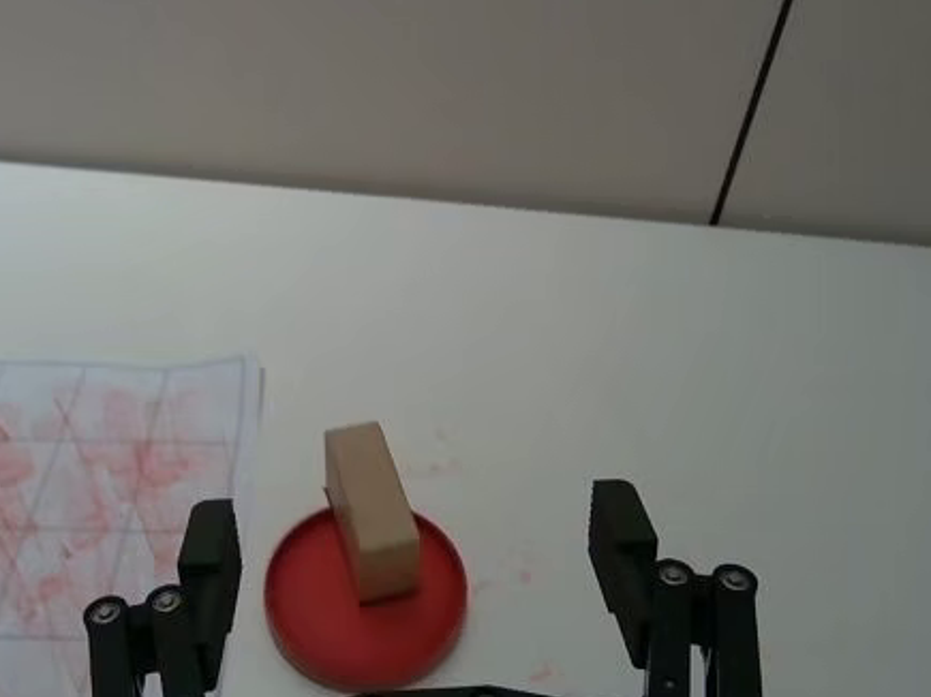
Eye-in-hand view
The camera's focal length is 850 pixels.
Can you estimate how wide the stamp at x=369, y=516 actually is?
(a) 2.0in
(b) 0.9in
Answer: b
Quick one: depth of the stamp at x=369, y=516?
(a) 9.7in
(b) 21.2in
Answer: a
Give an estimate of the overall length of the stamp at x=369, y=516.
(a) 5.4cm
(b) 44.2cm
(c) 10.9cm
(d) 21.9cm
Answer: a
